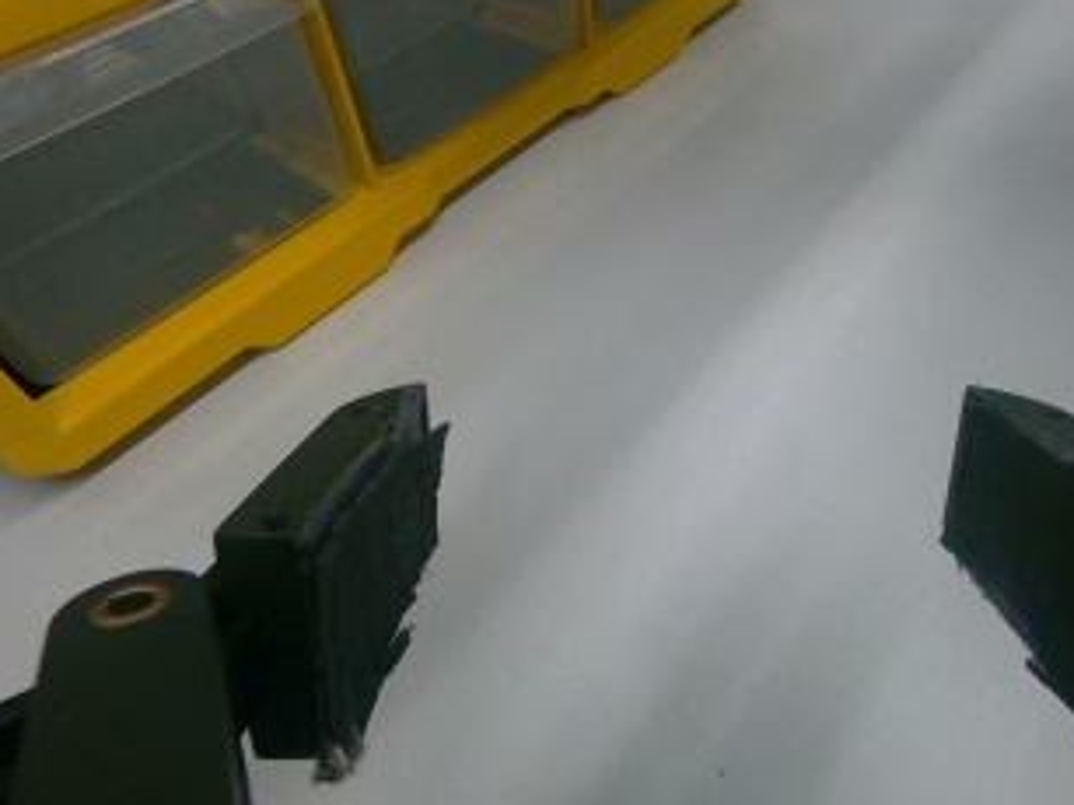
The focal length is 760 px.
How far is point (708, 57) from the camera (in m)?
0.373
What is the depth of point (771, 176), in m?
0.313
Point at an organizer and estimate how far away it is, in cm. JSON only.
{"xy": [176, 155], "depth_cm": 21.0}
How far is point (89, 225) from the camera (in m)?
0.201
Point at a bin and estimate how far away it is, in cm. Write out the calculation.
Pixel: (113, 162)
Endpoints: (64, 38), (171, 304)
Size in pixels = √((171 - 64)² + (304 - 38)²) = 287 px
Real size ≈ 8.0 cm
Distance from the camera = focal length × real size / size in pixels = 760 × 8.0 / 287 = 21.2 cm
